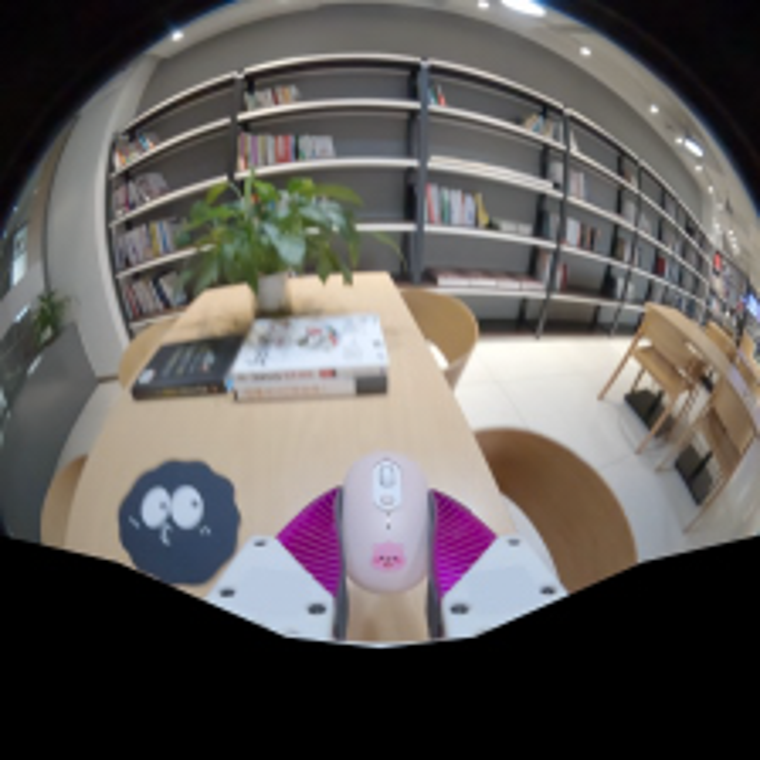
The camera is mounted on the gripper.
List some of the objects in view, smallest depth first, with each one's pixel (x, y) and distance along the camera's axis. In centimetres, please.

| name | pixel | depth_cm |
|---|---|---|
| dark round mouse pad | [181, 520] | 28.1 |
| wooden chair | [581, 524] | 35.3 |
| wooden table | [279, 456] | 38.6 |
| black book | [184, 368] | 50.3 |
| white thick book | [313, 347] | 51.9 |
| wooden chair | [137, 354] | 69.7 |
| wooden chair | [446, 324] | 90.1 |

